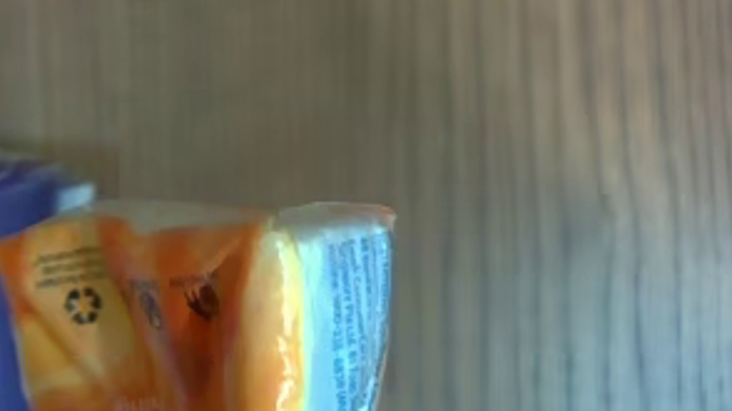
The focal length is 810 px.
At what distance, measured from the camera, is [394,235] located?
216 millimetres

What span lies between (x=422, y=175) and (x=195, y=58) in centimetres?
6.7

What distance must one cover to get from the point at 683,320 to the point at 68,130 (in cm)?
17.3

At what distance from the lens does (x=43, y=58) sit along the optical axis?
197mm

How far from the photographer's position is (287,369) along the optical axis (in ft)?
0.282

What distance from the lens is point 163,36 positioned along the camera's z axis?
20.4 cm

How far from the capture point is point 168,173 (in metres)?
0.203

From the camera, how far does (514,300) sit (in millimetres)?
223

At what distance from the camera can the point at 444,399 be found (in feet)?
0.716

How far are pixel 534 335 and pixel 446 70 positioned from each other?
7.5 centimetres

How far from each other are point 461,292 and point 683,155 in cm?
7.3

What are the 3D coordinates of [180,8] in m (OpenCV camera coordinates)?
(-0.048, -0.050, 0.205)

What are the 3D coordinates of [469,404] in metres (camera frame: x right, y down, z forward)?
(0.027, 0.054, 0.220)

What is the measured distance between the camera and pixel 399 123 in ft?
0.712

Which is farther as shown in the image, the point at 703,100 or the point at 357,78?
the point at 703,100

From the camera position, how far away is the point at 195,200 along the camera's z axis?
20.4cm

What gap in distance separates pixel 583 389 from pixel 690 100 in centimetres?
8.5

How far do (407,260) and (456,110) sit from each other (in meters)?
0.042

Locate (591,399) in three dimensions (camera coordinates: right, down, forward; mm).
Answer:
(61, 53, 227)
